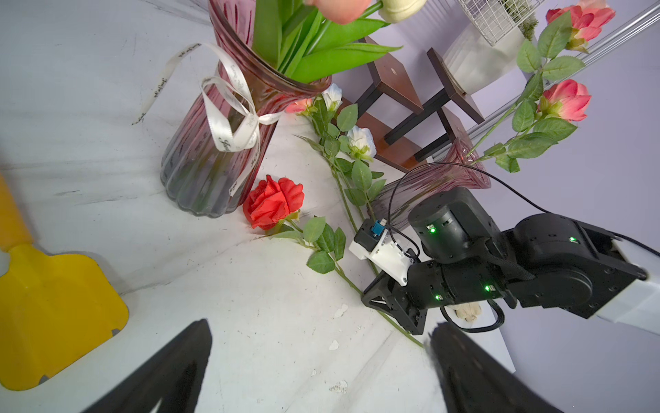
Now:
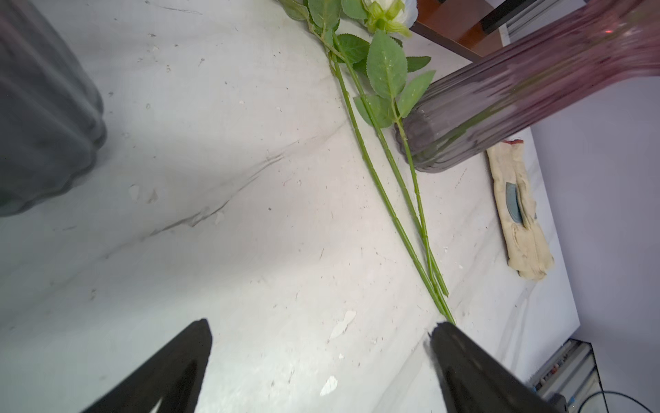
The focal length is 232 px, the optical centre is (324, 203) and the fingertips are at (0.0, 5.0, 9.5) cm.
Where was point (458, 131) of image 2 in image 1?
[403, 206]
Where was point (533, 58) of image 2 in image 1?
[430, 175]
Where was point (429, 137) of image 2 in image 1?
[386, 212]
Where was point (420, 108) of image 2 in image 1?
[379, 197]
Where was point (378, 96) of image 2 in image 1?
[357, 189]
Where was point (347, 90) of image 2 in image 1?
[341, 185]
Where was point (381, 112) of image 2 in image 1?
[359, 197]
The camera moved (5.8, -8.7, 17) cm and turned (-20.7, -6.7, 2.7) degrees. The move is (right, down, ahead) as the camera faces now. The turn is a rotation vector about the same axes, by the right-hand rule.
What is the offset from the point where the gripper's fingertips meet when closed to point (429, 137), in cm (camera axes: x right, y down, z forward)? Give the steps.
Match in image 1: (386, 212)
Lens distortion: small, but non-square pixels can throw off triangulation
Depth ≈ 26.2 cm
Right of the camera ≈ 11.8 cm
Down from the camera ≈ -7.0 cm
From the fingertips = (right, down, depth) - fingertips = (11.8, -7.0, 26.2) - (0.0, 5.0, 9.5) = (11.8, -12.0, 16.7) cm
If I closed now, would that point be between the fingertips? no
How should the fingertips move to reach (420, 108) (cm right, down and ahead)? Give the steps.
Match in image 1: (379, 197)
Lens distortion: small
Corrected for the turn = (379, 197) rotated by (20.7, 6.7, -2.7) degrees = (412, 103)
Disparity in x = 412 - 420 = -8 px, too small to triangulate
Depth ≈ 26.7 cm
Right of the camera ≈ 11.1 cm
Down from the camera ≈ -10.2 cm
From the fingertips = (right, down, depth) - fingertips = (11.1, -10.2, 26.7) - (0.0, 5.0, 9.5) = (11.1, -15.2, 17.2) cm
If I closed now, would that point be between the fingertips? no
